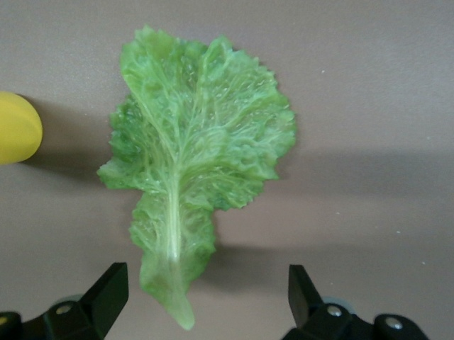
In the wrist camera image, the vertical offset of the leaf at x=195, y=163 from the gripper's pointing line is 0.064 metres up.
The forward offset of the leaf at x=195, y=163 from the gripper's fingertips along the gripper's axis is 0.007 metres.
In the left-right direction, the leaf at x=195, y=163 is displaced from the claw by 0.009 metres to the left.
